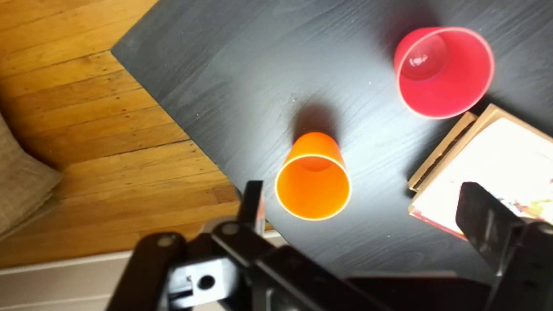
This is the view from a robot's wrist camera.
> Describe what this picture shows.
Seen from above, two brightly coloured cups and a white-topped rectangular object sit on a dark surface beside a wooden floor, with parts of a black gripper at the bottom edge.
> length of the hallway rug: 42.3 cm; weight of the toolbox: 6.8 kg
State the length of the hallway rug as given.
The hallway rug is given as 42.3 cm long.
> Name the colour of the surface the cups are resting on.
Dark grey
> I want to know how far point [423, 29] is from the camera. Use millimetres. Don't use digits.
Three hundred thirty-four millimetres.
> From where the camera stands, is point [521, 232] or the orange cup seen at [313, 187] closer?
Point [521, 232].
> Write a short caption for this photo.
A gripper's view of two colourful cups on a dark tabletop.
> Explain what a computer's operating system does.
An operating system manages a computer's hardware and lets other programs run on it.
